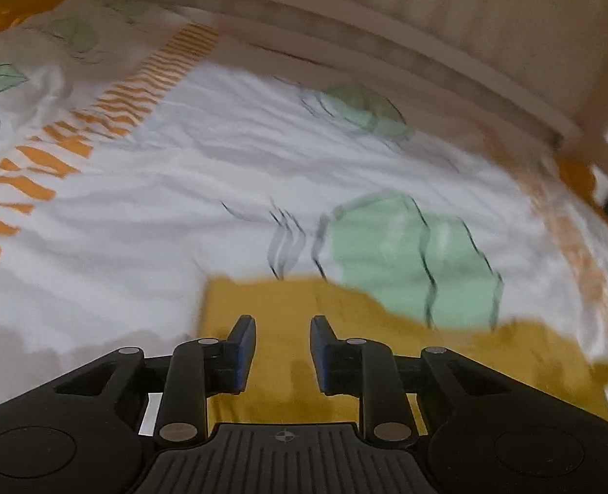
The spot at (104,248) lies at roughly 25.4 centimeters from the camera.
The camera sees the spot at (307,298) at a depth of 29.2 centimeters.
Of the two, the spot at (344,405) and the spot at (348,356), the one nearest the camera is the spot at (348,356).
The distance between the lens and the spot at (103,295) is 22.4 centimeters.
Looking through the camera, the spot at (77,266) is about 23.2 centimeters away.
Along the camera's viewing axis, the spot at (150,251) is 27.1 centimeters out.
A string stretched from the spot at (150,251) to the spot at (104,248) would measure 3.8 centimeters.
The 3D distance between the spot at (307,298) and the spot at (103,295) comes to 15.8 centimeters.
